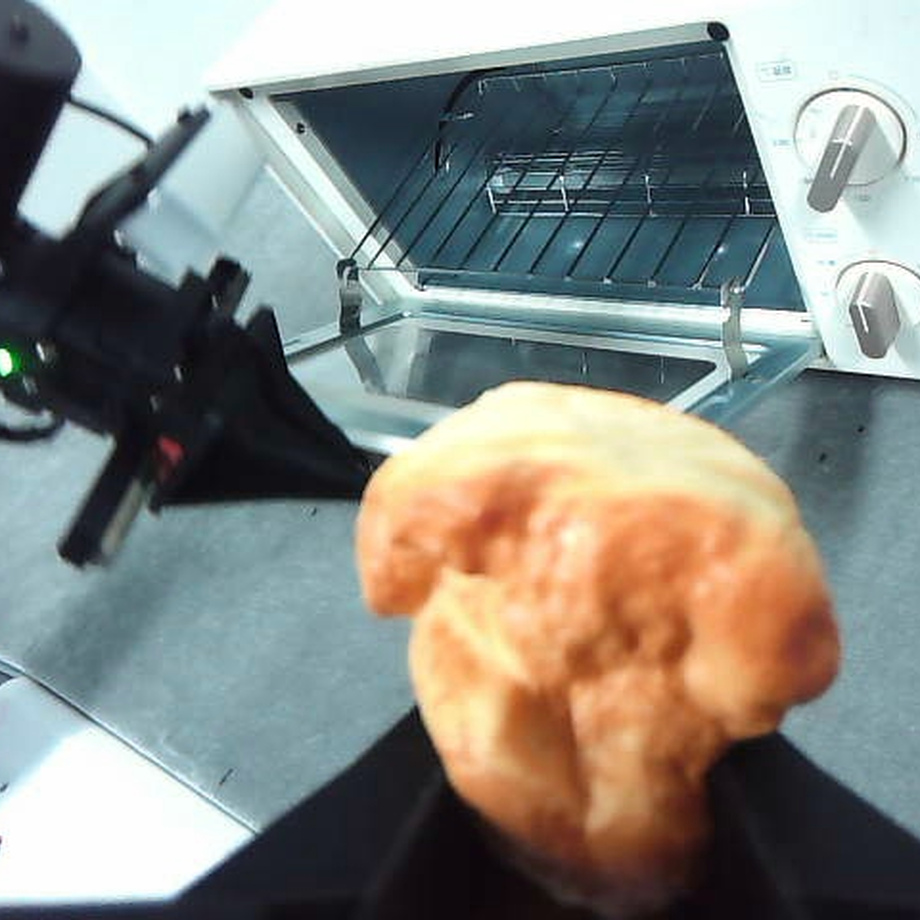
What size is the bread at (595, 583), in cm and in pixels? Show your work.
Physical span ≈ 5.3 cm
Edges: (504, 385), (708, 827)
Apparent span = √((708 − 504)² + (827 − 385)²) = 487 px
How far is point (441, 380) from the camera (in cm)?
54.8
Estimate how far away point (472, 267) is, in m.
0.547
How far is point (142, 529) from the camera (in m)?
0.587
